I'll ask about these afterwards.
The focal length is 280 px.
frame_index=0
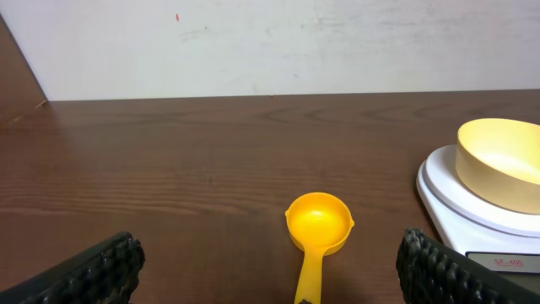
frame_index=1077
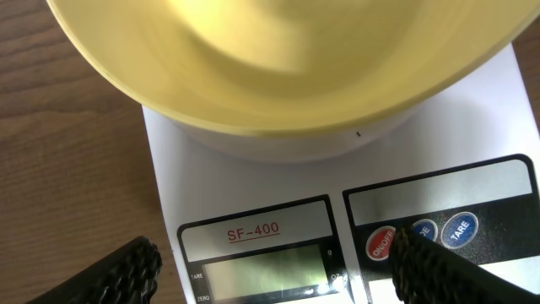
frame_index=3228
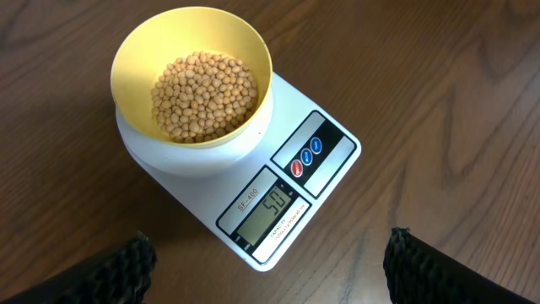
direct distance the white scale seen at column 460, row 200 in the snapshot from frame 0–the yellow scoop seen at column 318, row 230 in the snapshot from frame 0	146mm
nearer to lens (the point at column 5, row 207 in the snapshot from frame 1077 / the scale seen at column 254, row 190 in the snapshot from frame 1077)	the scale seen at column 254, row 190 in the snapshot from frame 1077
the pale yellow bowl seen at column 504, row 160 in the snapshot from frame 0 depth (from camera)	311mm
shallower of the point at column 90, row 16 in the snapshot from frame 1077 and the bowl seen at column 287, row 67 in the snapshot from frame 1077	the point at column 90, row 16 in the snapshot from frame 1077
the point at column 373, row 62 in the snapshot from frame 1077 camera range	92mm
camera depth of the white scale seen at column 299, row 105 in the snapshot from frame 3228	267mm
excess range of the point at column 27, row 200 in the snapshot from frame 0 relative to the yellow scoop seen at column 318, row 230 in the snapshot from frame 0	84mm
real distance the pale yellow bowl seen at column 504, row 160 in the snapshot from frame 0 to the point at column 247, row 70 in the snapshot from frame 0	458mm
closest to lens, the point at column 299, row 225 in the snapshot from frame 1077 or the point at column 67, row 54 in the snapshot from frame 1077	the point at column 299, row 225 in the snapshot from frame 1077
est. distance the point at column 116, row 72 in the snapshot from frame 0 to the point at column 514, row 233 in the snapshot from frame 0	700mm
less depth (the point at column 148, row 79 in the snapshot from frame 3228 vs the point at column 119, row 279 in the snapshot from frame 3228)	the point at column 119, row 279 in the snapshot from frame 3228
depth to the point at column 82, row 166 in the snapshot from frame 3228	263mm
